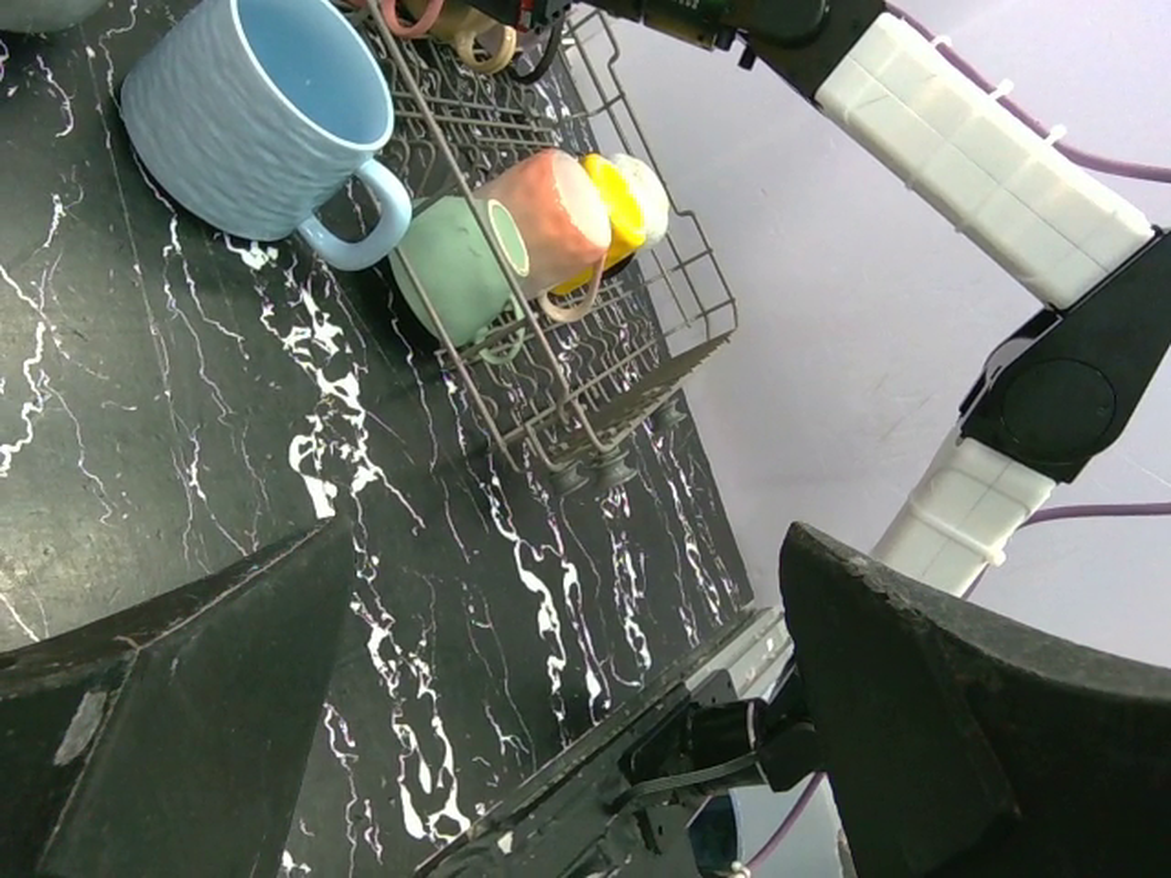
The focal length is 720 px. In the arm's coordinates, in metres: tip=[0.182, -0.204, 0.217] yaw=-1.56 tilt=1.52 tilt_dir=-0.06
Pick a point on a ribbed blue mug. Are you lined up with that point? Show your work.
Ribbed blue mug: pixel (258, 105)
Going straight down, the gripper lands at: (87, 694)
Offset right in the image ≈ -0.052 m, after correcting for the viewing angle (in raw pixels, the point is right of the landing spot)
Offset up in the image ≈ 0.224 m
Image right, in the arm's axes = (cos(yaw), sin(yaw)) = (cos(-1.56), sin(-1.56)) = (0.011, -1.000)
Image up, in the arm's axes = (-sin(yaw), cos(yaw)) = (1.000, 0.011)
Move = offset right × image right + offset up × image up = -0.052 × (0.011, -1.000) + 0.224 × (1.000, 0.011) = (0.223, 0.054) m
New position = tip + move = (0.182, -0.204) + (0.223, 0.054) = (0.405, -0.150) m
Distance to move = √(0.223² + 0.054²) = 0.229 m
Lined up (within 0.02 m)? 0.229 ≥ 0.02, so no
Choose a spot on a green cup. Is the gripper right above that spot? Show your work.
Green cup: pixel (445, 246)
Going straight down, the gripper lands at: (87, 694)
Offset right in the image ≈ 0.072 m
Offset up in the image ≈ 0.262 m
Image right, in the arm's axes = (cos(yaw), sin(yaw)) = (cos(-1.56), sin(-1.56)) = (0.011, -1.000)
Image up, in the arm's axes = (-sin(yaw), cos(yaw)) = (1.000, 0.011)
Move = offset right × image right + offset up × image up = 0.072 × (0.011, -1.000) + 0.262 × (1.000, 0.011) = (0.263, -0.069) m
New position = tip + move = (0.182, -0.204) + (0.263, -0.069) = (0.445, -0.273) m
Distance to move = √(0.263² + (-0.069)²) = 0.272 m
Lined up (within 0.02 m)? 0.272 ≥ 0.02, so no
